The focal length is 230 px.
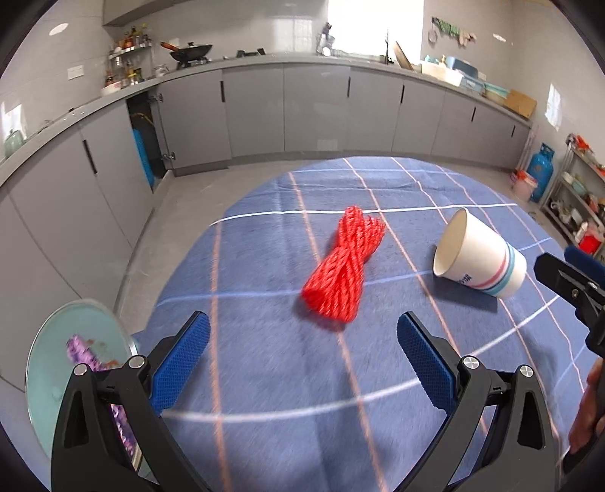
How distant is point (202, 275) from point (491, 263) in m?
0.24

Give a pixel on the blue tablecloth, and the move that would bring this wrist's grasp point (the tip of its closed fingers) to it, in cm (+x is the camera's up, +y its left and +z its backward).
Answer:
(264, 378), offset (-4.7, 2.4, 0.1)

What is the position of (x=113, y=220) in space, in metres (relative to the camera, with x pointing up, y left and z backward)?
(0.122, 0.799, -0.738)

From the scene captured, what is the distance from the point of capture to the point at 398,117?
1451 millimetres

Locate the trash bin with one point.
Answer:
(49,378)

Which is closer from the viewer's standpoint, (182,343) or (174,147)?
(182,343)

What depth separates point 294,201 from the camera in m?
0.25

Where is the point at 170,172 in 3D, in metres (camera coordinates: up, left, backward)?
(0.553, 0.955, -1.429)

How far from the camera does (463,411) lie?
4.1 centimetres

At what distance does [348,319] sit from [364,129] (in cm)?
169.1

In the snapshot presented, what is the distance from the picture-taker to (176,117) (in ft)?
3.90

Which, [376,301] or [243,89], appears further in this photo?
[243,89]

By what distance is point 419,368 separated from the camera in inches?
3.12

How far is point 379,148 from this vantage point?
1.65 metres

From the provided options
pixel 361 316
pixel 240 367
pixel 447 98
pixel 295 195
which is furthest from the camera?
pixel 447 98

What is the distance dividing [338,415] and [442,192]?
31.5 centimetres

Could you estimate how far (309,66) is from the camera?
112.3 centimetres

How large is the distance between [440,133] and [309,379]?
7.010 feet

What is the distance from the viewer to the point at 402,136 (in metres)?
1.58
